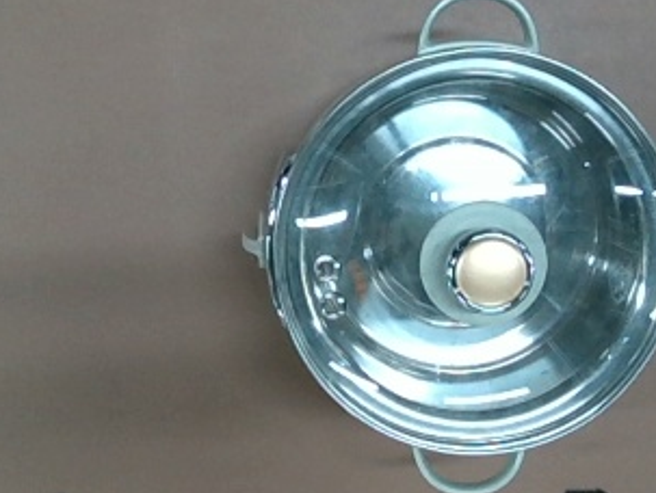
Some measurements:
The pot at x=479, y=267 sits 44.0 centimetres from the camera.
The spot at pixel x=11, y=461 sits 65.5 centimetres from the camera.
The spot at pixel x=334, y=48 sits 60.1 centimetres from the camera.
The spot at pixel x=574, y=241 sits 56.2 centimetres from the camera.
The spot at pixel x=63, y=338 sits 64.0 centimetres from the camera.
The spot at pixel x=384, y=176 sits 57.7 centimetres from the camera.
